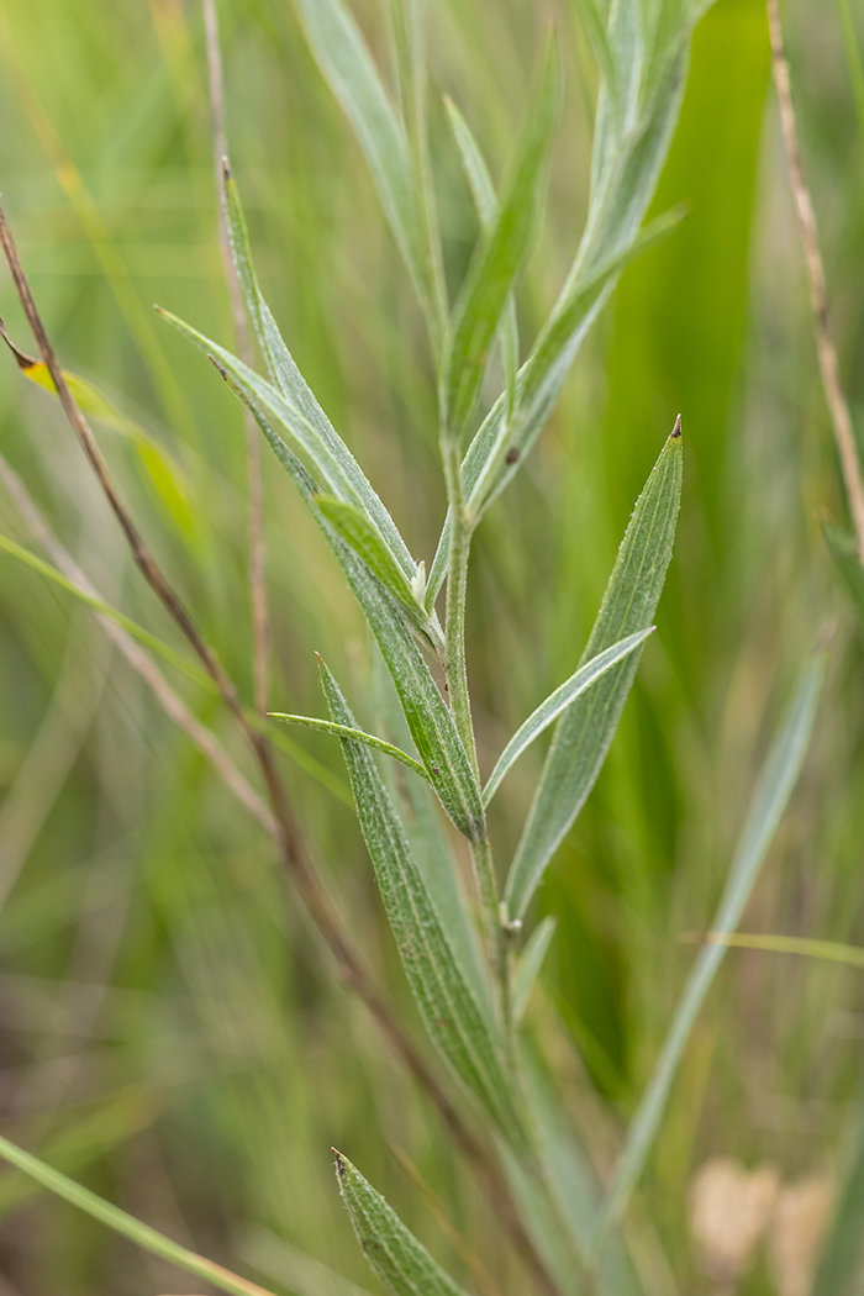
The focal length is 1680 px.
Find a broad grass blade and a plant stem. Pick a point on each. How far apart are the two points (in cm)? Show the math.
Broad grass blade: pixel (721, 925), depth ≈ 24.4 cm
Plant stem: pixel (469, 728), depth ≈ 18.8 cm
Difference across the image ≈ 4.9 cm
Depth difference = 24.4 - 18.8 = 5.6 cm
Straight-line distance = √(difference across the image² + depth difference²) = √(4.9² + 5.6²) = 7.4 cm
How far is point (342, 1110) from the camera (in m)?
0.363
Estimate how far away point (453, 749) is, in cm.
18.5
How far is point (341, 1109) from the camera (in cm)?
36.3
